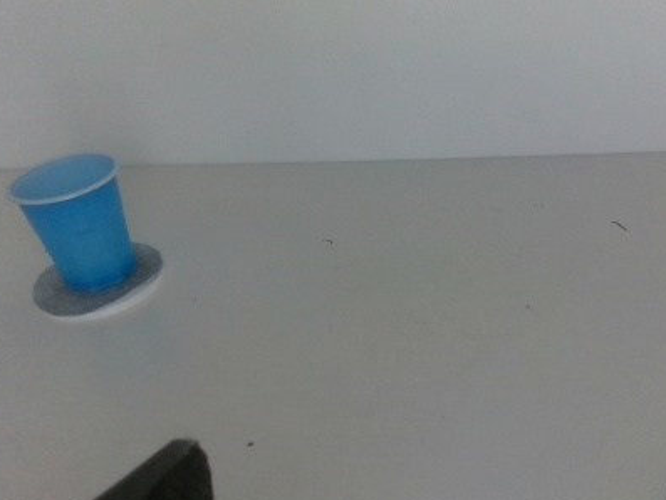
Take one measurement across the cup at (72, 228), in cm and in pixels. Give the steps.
Physical size ~ 8.8 cm
Opposite edges: (58, 160), (85, 291)
Size in pixels = sqrt((85 - 58)**2 + (291 - 160)**2) = 134 px
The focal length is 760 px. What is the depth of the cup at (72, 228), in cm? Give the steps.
Distance = focal length * physical size / size in pixels = 760 * 8.8 / 134 = 49.9 cm
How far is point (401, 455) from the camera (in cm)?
37.9
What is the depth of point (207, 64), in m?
0.655
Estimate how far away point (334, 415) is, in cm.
40.8
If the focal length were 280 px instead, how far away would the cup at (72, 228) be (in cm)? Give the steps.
Distance = focal length * physical size / size in pixels = 280 * 8.8 / 134 = 18.4 cm
